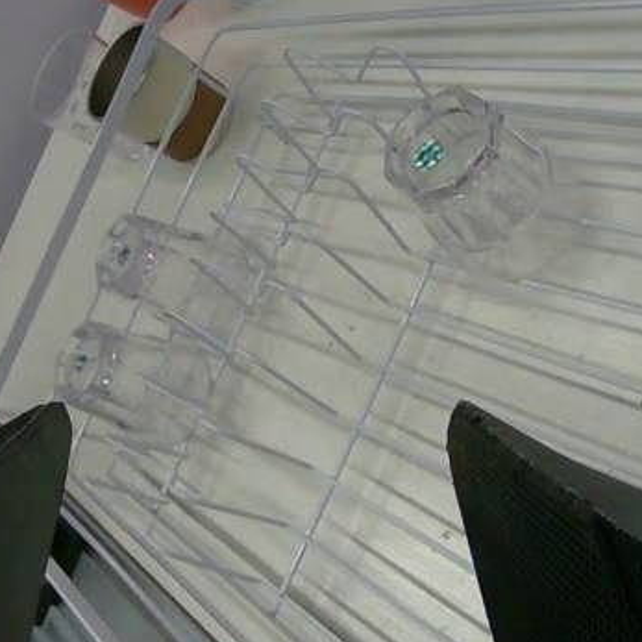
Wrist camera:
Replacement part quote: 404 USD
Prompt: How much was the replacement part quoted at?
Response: 404 USD

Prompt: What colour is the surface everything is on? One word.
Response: White

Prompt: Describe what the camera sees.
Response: Dark gripper fingers are over a white wire rack holding clear glasses, with a few more cups standing behind it on a pale surface.

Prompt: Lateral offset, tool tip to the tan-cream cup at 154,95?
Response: left: 7.1 cm

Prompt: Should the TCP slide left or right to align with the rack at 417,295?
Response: right

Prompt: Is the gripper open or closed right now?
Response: Open, fingers apart

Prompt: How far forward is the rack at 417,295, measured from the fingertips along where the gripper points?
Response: approx. 15.6 cm

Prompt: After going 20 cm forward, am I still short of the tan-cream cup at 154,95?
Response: yes

